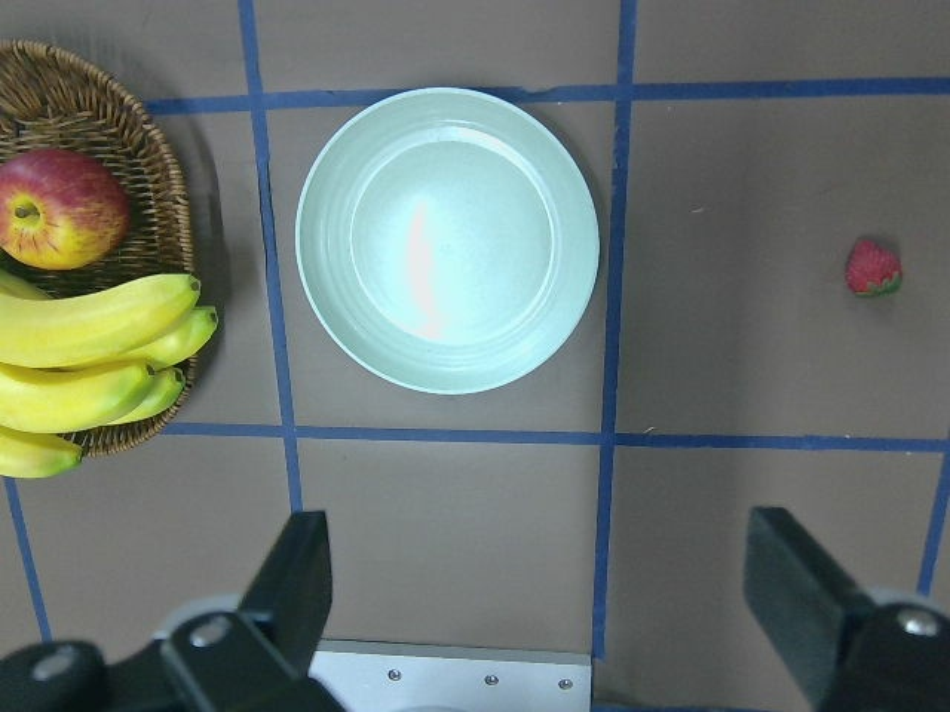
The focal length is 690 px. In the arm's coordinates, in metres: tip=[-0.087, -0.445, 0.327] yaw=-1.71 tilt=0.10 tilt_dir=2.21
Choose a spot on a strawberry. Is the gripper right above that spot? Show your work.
Strawberry: pixel (872, 273)
Spot straight below the gripper: (549, 280)
Offset right in the picture ≈ 0.199 m
Offset up in the picture ≈ 0.007 m
Picture right, in the arm's axes = (cos(yaw), sin(yaw)) = (cos(-1.71), sin(-1.71)) = (-0.139, -0.990)
Picture up, in the arm's axes = (-sin(yaw), cos(yaw)) = (0.990, -0.139)
Move = offset right * picture right + offset up * picture up = 0.199 * (-0.139, -0.990) + 0.007 * (0.990, -0.139) = (-0.021, -0.198) m
New position = tip + move = (-0.087, -0.445) + (-0.021, -0.198) = (-0.108, -0.643) m
Distance to move = sqrt((-0.021)^2 + (-0.198)^2) = 0.199 m
Lined up (within 0.02 m)? 0.199 >= 0.02, so no
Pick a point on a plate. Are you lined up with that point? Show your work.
Plate: pixel (450, 244)
Spot straight below the gripper: (549, 280)
Offset right in the picture ≈ -0.067 m
Offset up in the picture ≈ 0.025 m
Picture right, in the arm's axes = (cos(yaw), sin(yaw)) = (cos(-1.71), sin(-1.71)) = (-0.139, -0.990)
Picture up, in the arm's axes = (-sin(yaw), cos(yaw)) = (0.990, -0.139)
Move = offset right * picture right + offset up * picture up = -0.067 * (-0.139, -0.990) + 0.025 * (0.990, -0.139) = (0.034, 0.063) m
New position = tip + move = (-0.087, -0.445) + (0.034, 0.063) = (-0.053, -0.382) m
Distance to move = sqrt(0.034^2 + 0.063^2) = 0.072 m
Lined up (within 0.02 m)? 0.072 >= 0.02, so no
